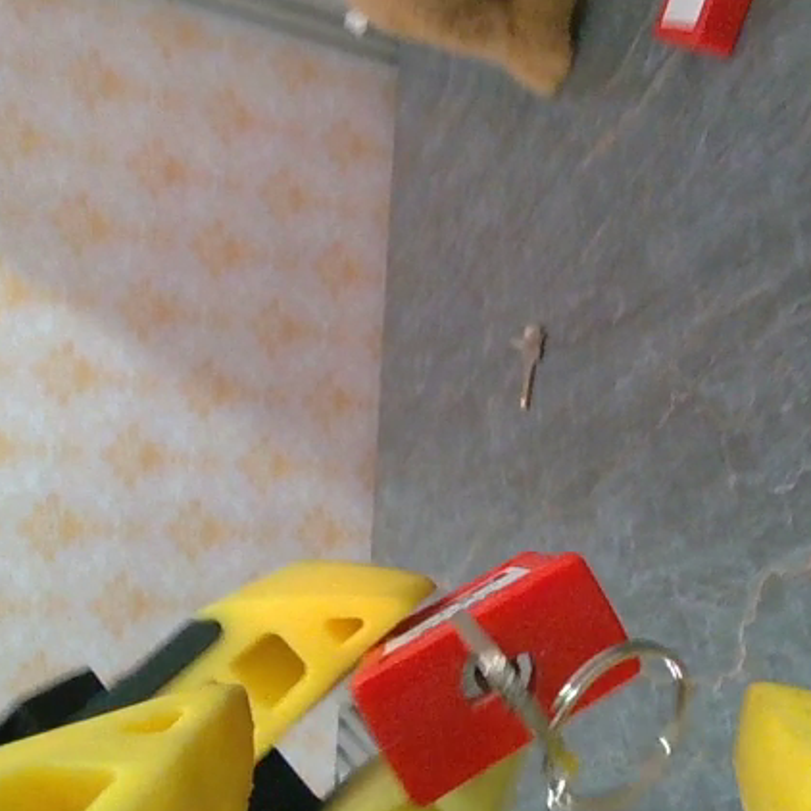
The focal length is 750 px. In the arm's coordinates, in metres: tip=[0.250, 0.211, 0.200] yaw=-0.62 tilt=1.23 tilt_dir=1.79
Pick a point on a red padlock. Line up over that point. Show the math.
Red padlock: pixel (441, 727)
Where the gripper would land: (592, 713)
Offset right in the picture ≈ -0.013 m
Offset up in the picture ≈ -0.002 m
Picture right, in the arm's axes = (cos(yaw), sin(yaw)) = (cos(-0.62), sin(-0.62)) = (0.814, -0.581)
Picture up, in the arm's axes = (-sin(yaw), cos(yaw)) = (0.581, 0.814)
Move = offset right * picture right + offset up * picture up = -0.013 * (0.814, -0.581) + (-0.002) * (0.581, 0.814) = (-0.012, 0.006) m
Goal = tip + move = (0.250, 0.211) + (-0.012, 0.006) = (0.238, 0.217) m
Distance to move = sqrt((-0.012)^2 + 0.006^2) = 0.013 m
Lined up before moving (within 0.02 m)? 0.013 < 0.02, so yes
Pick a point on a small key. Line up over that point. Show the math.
Small key: pixel (531, 346)
Where the gripper would land: (592, 713)
Offset right in the picture ≈ -0.302 m
Offset up in the picture ≈ 0.175 m
Picture right, in the arm's axes = (cos(yaw), sin(yaw)) = (cos(-0.62), sin(-0.62)) = (0.814, -0.581)
Picture up, in the arm's axes = (-sin(yaw), cos(yaw)) = (0.581, 0.814)
Move = offset right * picture right + offset up * picture up = -0.302 * (0.814, -0.581) + 0.175 * (0.581, 0.814) = (-0.144, 0.318) m
Goal = tip + move = (0.250, 0.211) + (-0.144, 0.318) = (0.106, 0.529) m
Distance to move = sqrt((-0.144)^2 + 0.318^2) = 0.349 m
Lined up before moving (within 0.02 m)? 0.349 >= 0.02, so no
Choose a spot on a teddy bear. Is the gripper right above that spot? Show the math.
Teddy bear: pixel (514, 25)
Where the gripper would land: (592, 713)
Offset right in the picture ≈ -0.232 m
Offset up in the picture ≈ 0.339 m
Picture right, in the arm's axes = (cos(yaw), sin(yaw)) = (cos(-0.62), sin(-0.62)) = (0.814, -0.581)
Picture up, in the arm's axes = (-sin(yaw), cos(yaw)) = (0.581, 0.814)
Move = offset right * picture right + offset up * picture up = -0.232 * (0.814, -0.581) + 0.339 * (0.581, 0.814) = (0.008, 0.411) m
Goal = tip + move = (0.250, 0.211) + (0.008, 0.411) = (0.258, 0.622) m
Distance to move = sqrt(0.008^2 + 0.411^2) = 0.411 m
Lined up (within 0.02 m)? 0.411 >= 0.02, so no
